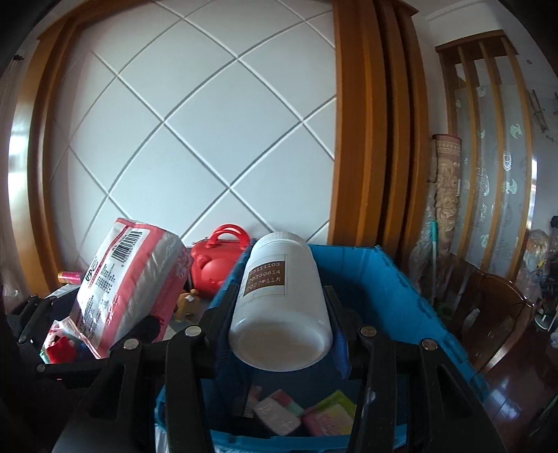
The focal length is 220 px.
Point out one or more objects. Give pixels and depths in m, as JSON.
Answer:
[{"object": "white bottle", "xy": [281, 303], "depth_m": 0.079}, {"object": "red bear-shaped case", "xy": [216, 261], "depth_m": 0.734}, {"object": "open blue crate", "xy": [401, 296], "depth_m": 0.407}]

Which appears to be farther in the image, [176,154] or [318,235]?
[318,235]

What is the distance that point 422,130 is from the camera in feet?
2.47

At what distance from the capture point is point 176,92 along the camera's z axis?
673mm

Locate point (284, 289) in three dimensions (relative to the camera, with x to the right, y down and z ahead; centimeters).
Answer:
(0.2, 2.2, 8.6)

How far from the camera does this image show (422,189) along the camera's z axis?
2.786 feet

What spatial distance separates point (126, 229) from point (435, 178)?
1.26 meters

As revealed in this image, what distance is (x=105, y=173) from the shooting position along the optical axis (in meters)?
0.70

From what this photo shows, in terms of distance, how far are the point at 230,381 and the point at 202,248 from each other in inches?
20.37

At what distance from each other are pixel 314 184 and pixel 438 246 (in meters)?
0.78

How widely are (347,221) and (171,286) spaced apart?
0.82 meters

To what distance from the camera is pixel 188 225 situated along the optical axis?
0.86m

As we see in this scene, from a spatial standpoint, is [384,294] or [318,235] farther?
[318,235]

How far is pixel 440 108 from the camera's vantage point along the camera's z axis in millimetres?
896

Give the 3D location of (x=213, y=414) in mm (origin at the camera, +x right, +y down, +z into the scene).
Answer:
(-99, 272, 230)

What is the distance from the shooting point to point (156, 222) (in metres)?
0.82

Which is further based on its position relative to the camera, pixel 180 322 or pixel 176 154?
pixel 176 154

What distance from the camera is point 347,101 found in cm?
70.8
